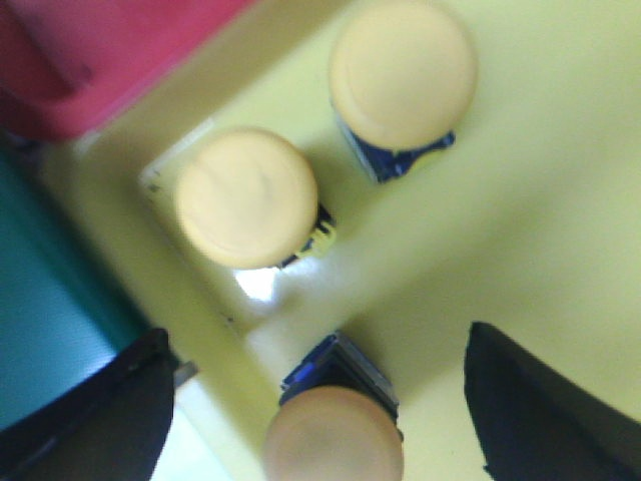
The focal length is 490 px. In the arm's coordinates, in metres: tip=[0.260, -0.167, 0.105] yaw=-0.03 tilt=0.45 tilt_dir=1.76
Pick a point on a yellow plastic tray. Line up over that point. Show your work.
Yellow plastic tray: pixel (513, 230)
Going straight down, the gripper lands at: (350, 323)
Error right in the picture ≈ 0.067 m
Error up in the picture ≈ 0.037 m
Picture right, in the arm's axes = (cos(yaw), sin(yaw)) = (cos(-0.03), sin(-0.03)) = (1.000, -0.030)
Picture up, in the arm's axes = (-sin(yaw), cos(yaw)) = (0.030, 1.000)
Move = error right · picture right + error up · picture up = 0.067 · (1.000, -0.030) + 0.037 · (0.030, 1.000) = (0.068, 0.035) m
New position = tip + move = (0.260, -0.167) + (0.068, 0.035) = (0.328, -0.132) m
Distance to move = √(0.068² + 0.035²) = 0.076 m
Lined up before moving (within 0.02 m)? 0.076 ≥ 0.02, so no
